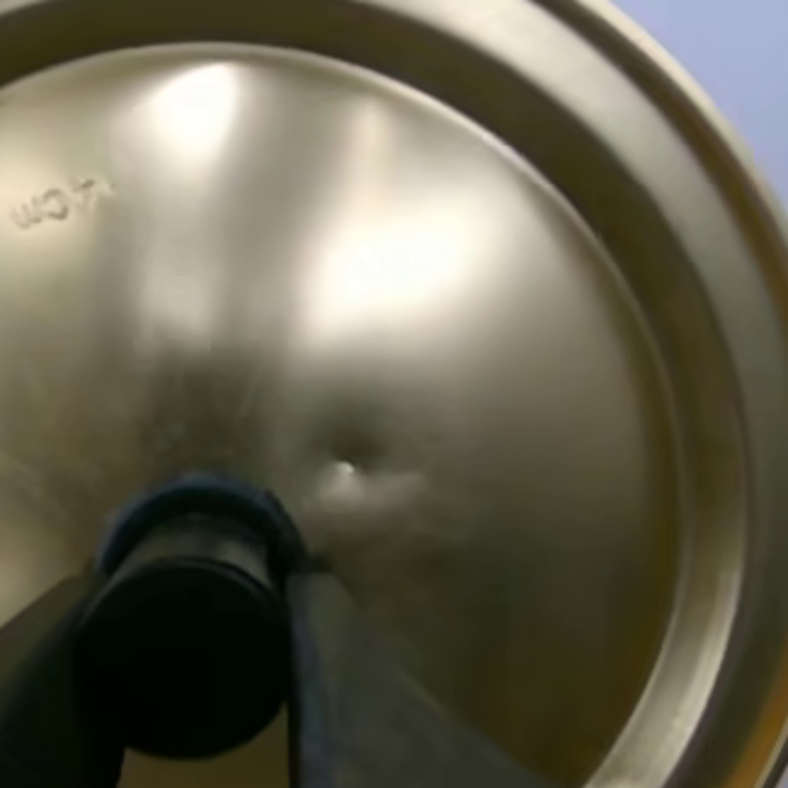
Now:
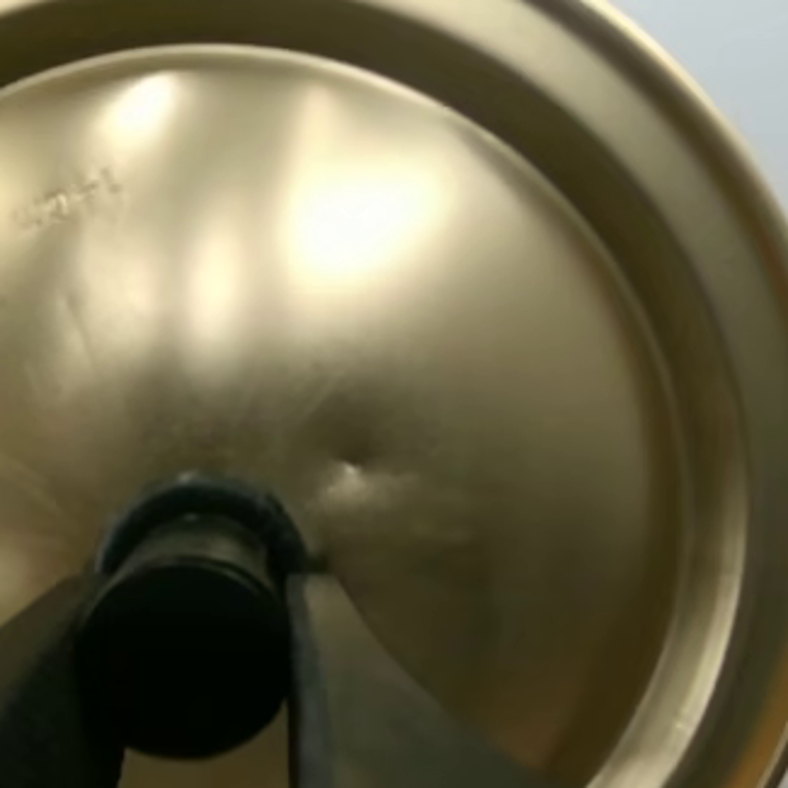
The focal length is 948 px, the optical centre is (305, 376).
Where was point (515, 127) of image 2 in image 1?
moved
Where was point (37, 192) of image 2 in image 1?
moved
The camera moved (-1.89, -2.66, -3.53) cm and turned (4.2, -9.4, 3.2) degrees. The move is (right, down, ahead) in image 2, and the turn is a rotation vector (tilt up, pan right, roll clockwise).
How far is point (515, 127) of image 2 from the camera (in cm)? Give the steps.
In image 1: it moved, so can't triangulate
Depth by eye ~ 15.1 cm
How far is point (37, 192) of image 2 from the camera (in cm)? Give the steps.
In image 1: it moved, so can't triangulate
Depth by eye ~ 14.9 cm
